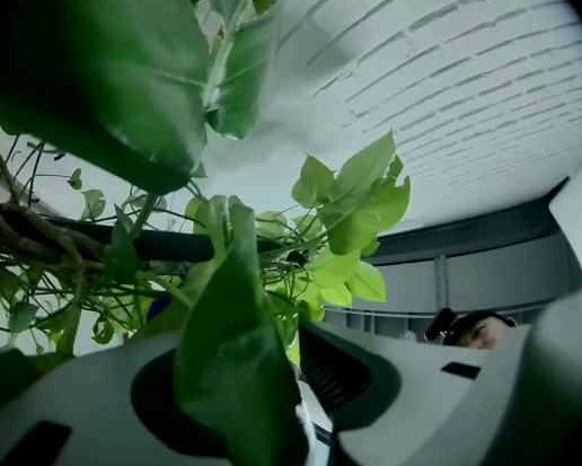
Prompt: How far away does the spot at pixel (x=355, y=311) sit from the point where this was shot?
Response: The scene depth at the spot at pixel (x=355, y=311) is 2.05m.

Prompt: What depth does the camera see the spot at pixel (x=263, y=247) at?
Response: From the viewpoint of this photo, the spot at pixel (x=263, y=247) is 0.40m away.

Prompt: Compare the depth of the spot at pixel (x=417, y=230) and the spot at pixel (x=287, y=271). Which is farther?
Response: Comparing the spot at pixel (x=417, y=230) with the spot at pixel (x=287, y=271), the object at greater depth is the spot at pixel (x=417, y=230).

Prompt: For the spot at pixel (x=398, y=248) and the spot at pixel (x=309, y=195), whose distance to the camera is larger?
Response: Of the spot at pixel (x=398, y=248) and the spot at pixel (x=309, y=195), the more distant from the viewpoint is the spot at pixel (x=398, y=248).

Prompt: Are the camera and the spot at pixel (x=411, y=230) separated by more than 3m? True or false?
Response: false

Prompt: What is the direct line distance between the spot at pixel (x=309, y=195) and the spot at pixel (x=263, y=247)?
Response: Straight-line distance, the spot at pixel (x=309, y=195) to the spot at pixel (x=263, y=247): 0.21m.

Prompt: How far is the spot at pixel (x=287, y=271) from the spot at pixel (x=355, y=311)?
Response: The straight-line distance between the spot at pixel (x=287, y=271) and the spot at pixel (x=355, y=311) is 1.99m.

